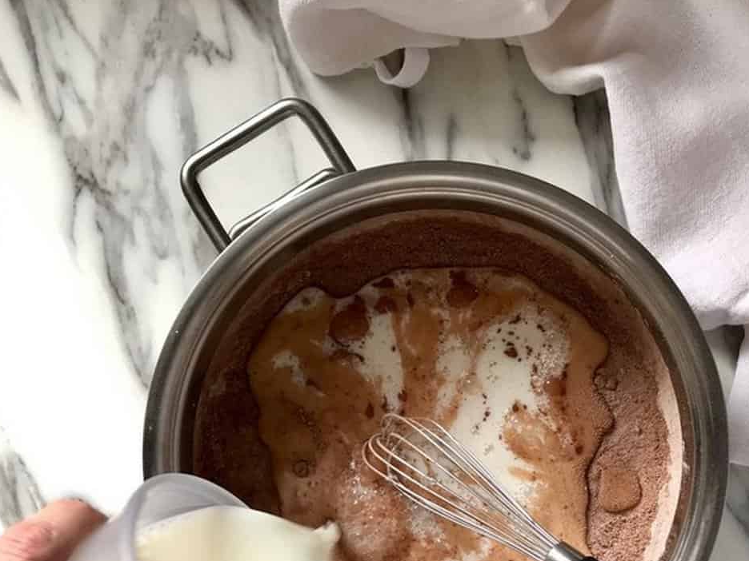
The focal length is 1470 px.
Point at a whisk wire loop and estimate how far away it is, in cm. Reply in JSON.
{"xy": [451, 483], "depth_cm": 67.4}
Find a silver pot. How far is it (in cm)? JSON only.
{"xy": [594, 248], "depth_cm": 60.9}
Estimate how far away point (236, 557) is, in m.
0.515
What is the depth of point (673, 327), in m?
0.600
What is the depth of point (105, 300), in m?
0.659
